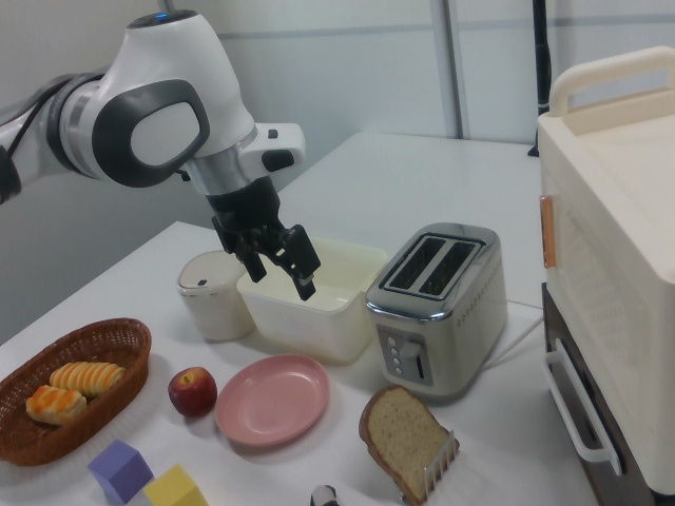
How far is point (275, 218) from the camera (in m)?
0.721
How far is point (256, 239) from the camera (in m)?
0.735
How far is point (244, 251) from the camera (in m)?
0.781
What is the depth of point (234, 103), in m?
0.644
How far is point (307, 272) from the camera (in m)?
0.724
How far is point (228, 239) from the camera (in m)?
0.802
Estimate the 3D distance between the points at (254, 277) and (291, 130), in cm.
22.1
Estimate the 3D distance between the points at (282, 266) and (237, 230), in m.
0.069
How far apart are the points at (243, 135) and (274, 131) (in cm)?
4.1
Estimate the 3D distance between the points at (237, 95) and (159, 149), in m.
0.113
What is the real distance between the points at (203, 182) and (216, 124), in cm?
6.9
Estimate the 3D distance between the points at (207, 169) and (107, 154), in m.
0.118
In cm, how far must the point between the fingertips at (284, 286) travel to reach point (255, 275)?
4.5
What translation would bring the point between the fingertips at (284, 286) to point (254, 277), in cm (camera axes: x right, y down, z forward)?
-4.0, -1.0, 1.9
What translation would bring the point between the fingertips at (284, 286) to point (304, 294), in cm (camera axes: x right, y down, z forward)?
2.7, 0.8, -4.2
